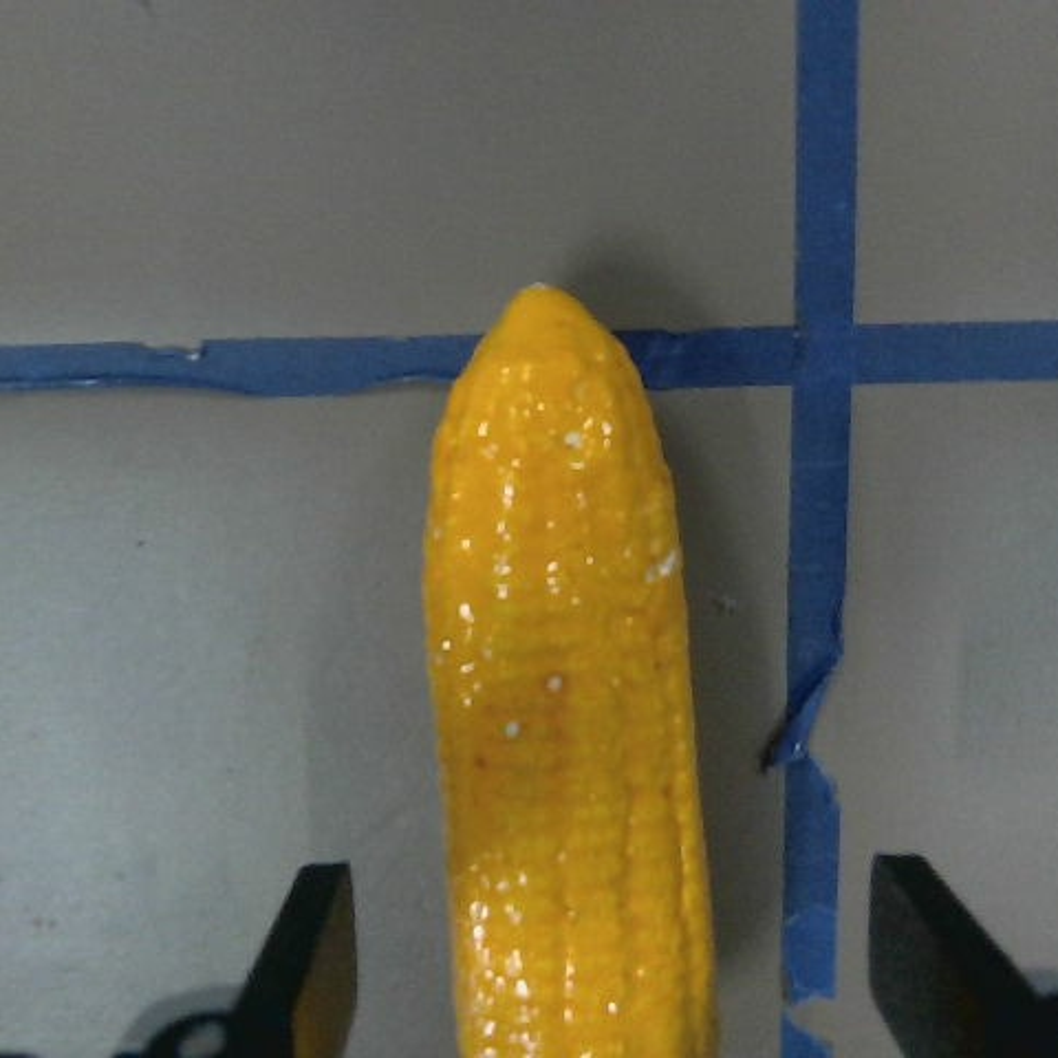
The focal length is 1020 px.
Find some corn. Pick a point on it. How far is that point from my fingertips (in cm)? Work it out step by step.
Where the fingertips would meet: at (609, 905), depth ≈ 16.0 cm
Corn: at (554, 585), depth ≈ 14.1 cm
Ahead = object depth - fingertip depth = 14.1 - 16.0 = -1.9 cm
Right of the fingertips ≈ -0.9 cm
Down from the fingertips ≈ -5.1 cm
Total distance = √(ahead² + right² + down²) = √((-1.9)² + (-0.9)² + (-5.1)²) = 5.5 cm
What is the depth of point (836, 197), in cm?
16.5
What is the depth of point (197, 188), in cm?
16.7
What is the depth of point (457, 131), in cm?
16.5
